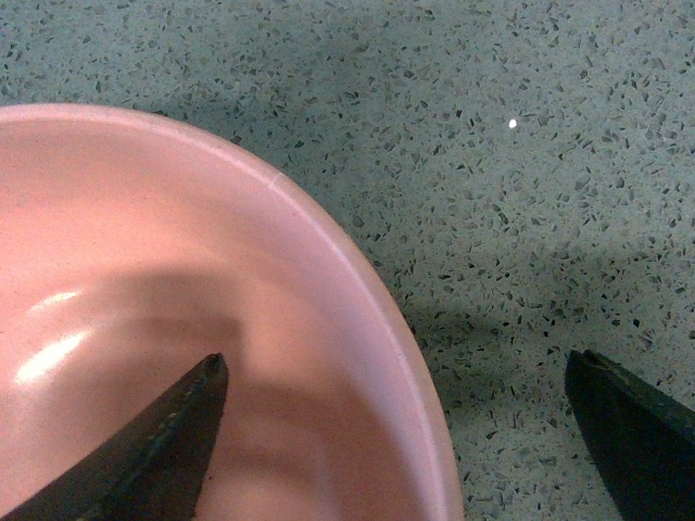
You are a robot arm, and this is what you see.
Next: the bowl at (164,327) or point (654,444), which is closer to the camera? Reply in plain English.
I'd say point (654,444).
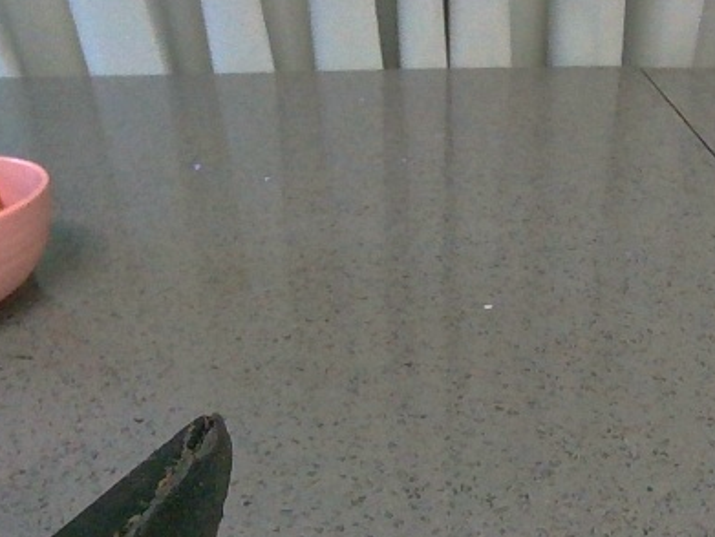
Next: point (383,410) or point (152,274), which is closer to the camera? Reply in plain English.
I'd say point (383,410).
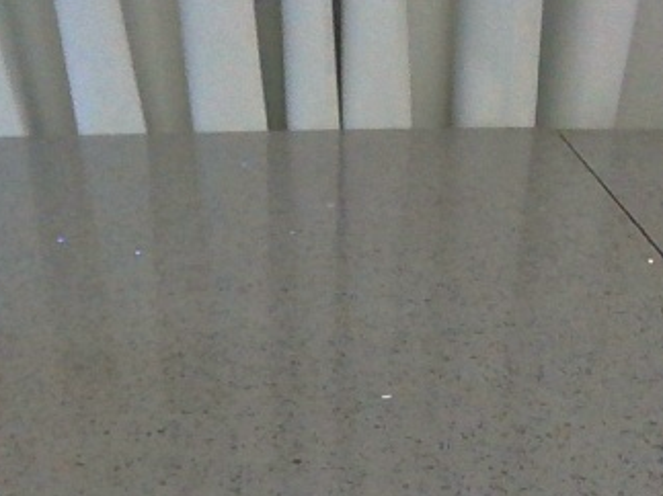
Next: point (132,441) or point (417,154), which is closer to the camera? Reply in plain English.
I'd say point (132,441).
